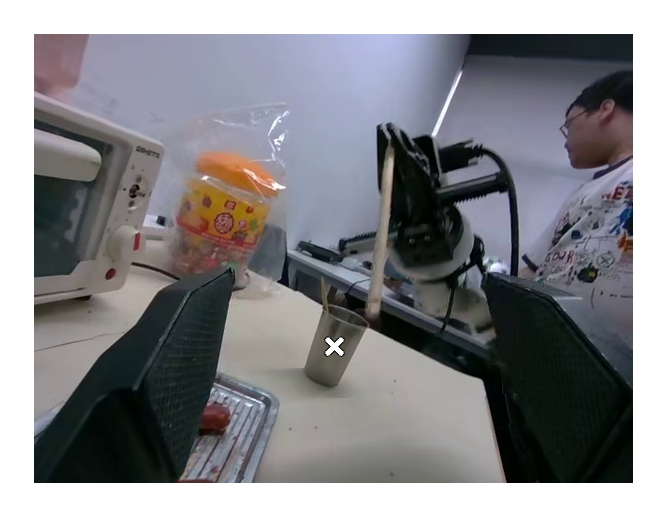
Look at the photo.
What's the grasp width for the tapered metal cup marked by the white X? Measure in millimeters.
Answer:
51 mm
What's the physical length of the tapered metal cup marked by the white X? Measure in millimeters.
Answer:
97 mm
